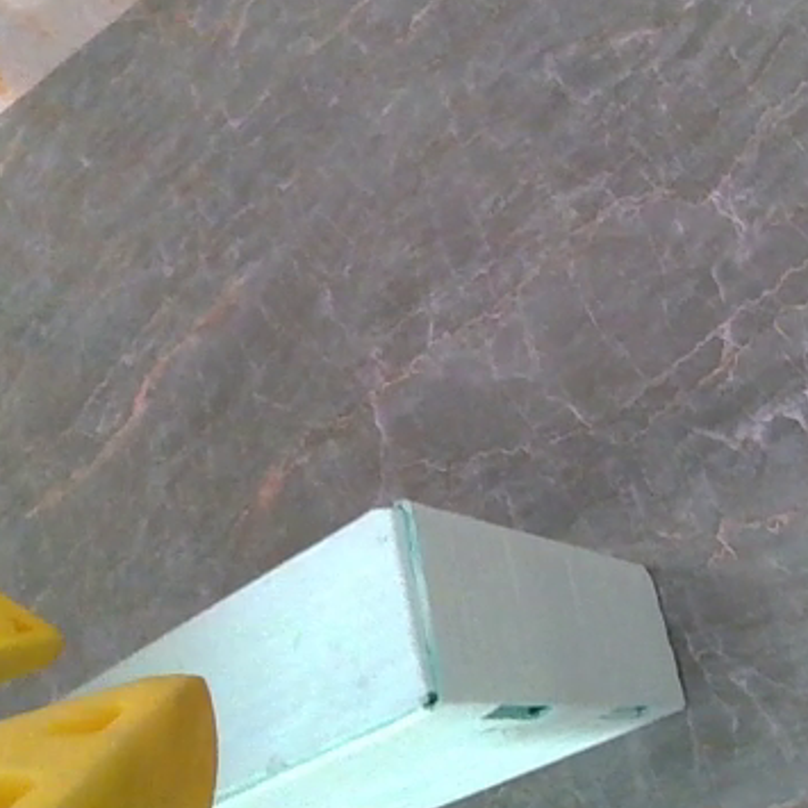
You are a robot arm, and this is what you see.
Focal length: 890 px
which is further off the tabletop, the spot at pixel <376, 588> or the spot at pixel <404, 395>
The spot at pixel <376, 588>

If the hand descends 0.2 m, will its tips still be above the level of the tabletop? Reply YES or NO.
NO

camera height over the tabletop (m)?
Roughly 0.233 m

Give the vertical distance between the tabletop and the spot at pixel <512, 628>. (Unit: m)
Roughly 0.076 m

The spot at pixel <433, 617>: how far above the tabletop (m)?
Roughly 0.100 m

